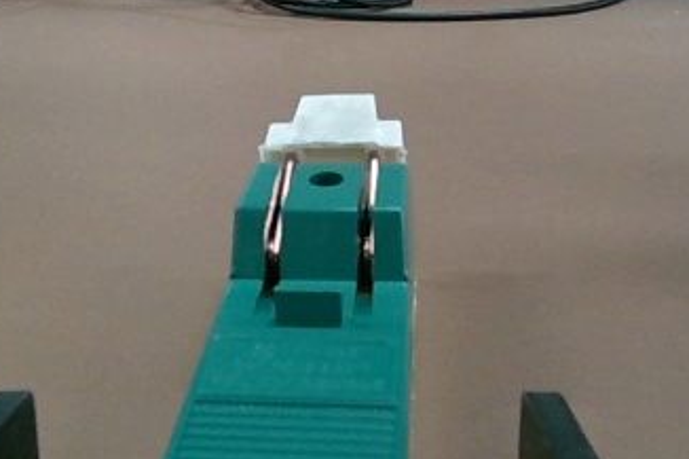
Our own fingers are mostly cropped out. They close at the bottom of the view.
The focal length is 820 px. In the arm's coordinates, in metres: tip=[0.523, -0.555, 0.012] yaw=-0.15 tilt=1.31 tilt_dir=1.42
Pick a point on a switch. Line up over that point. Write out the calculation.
Switch: pixel (292, 411)
Where the gripper would land: (294, 448)
Error right in the picture: about 0.001 m
Error up in the picture: about -0.006 m, ignoring height (the point only appears above the landing spot because of the viewpoint)
Picture right, in the arm's axes = (cos(yaw), sin(yaw)) = (cos(-0.15), sin(-0.15)) = (0.989, -0.149)
Picture up, in the arm's axes = (-sin(yaw), cos(yaw)) = (0.149, 0.989)
Move = error right * picture right + error up * picture up = 0.001 * (0.989, -0.149) + (-0.006) * (0.149, 0.989) = (0.000, -0.006) m
Target = tip + move = (0.523, -0.555) + (0.000, -0.006) = (0.523, -0.561) m
Length of the move = sqrt(0.000^2 + (-0.006)^2) = 0.006 m
Already lined up (within 0.02 m)? 0.006 < 0.02, so yes
